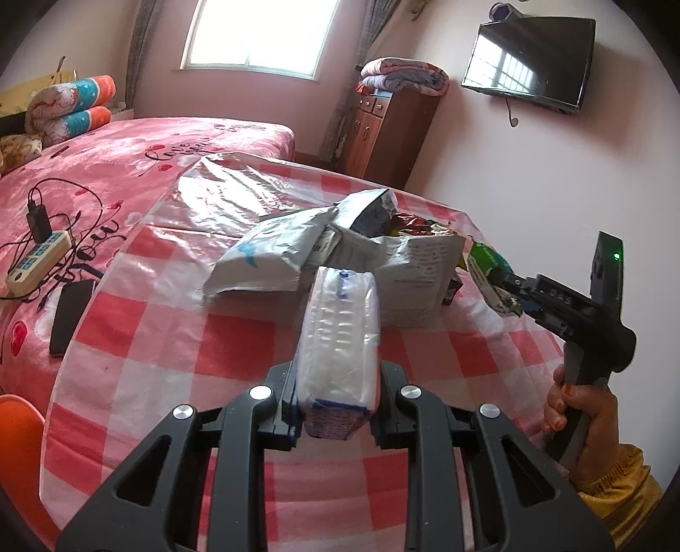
Q: camera to the spot at pixel (480, 324) distance pls
A: 27.8 cm
Q: Please identify which of the spot at pixel (448, 114) and the spot at pixel (375, 480) is nearest the camera.
A: the spot at pixel (375, 480)
Q: For the spot at pixel (371, 192) and the spot at pixel (356, 249), whose distance to the camera is larger?
A: the spot at pixel (371, 192)
Q: Q: distance between the spot at pixel (356, 249) and the spot at pixel (408, 154)?
A: 162.4 cm
